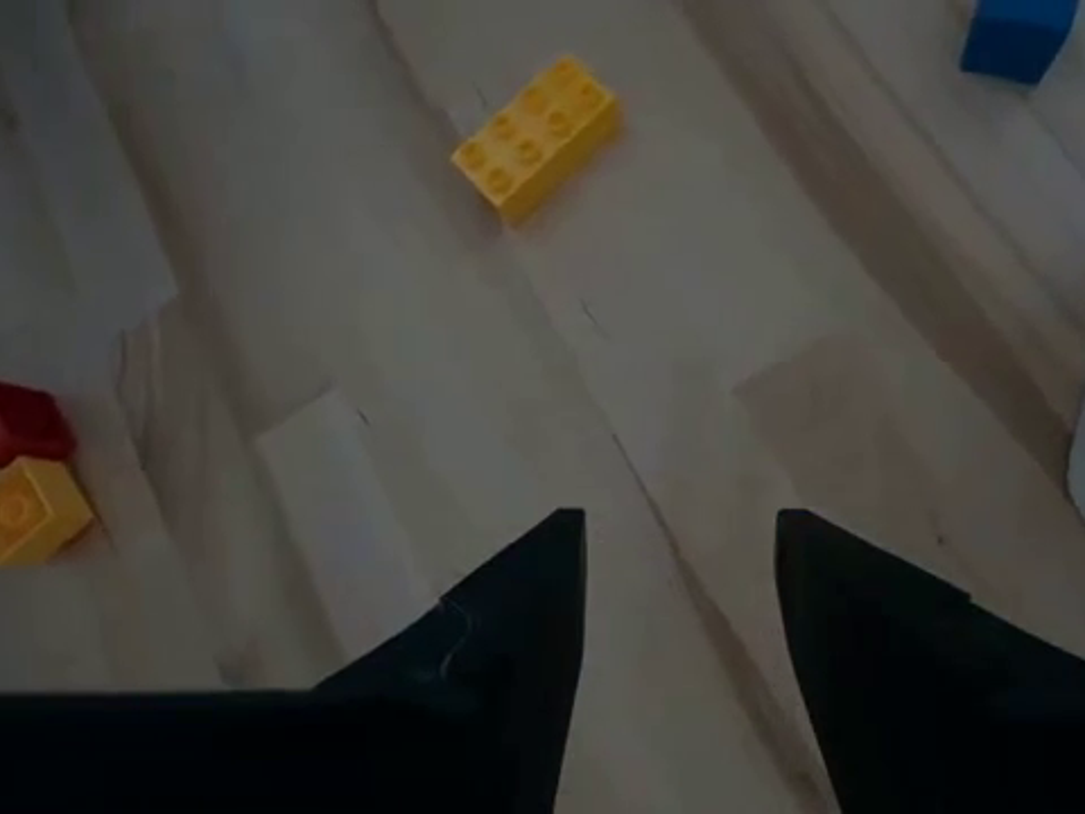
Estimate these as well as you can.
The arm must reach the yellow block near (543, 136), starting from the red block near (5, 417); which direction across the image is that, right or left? right
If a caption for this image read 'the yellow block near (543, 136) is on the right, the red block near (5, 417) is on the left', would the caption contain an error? no
